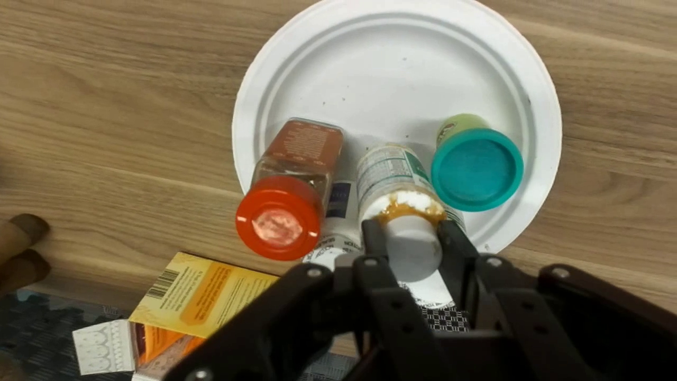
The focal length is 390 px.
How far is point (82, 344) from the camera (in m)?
0.294
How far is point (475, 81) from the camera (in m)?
0.250
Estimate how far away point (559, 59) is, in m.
0.240
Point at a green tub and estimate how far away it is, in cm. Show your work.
Position in the image: (477, 169)
Endpoints: (434, 156), (523, 173)
Size in the image = sqrt((523 - 434)**2 + (173 - 156)**2) = 91 px
True size ~ 5.1 cm
Distance = focal length * true size / size in the image = 390 * 5.1 / 91 = 21.9 cm
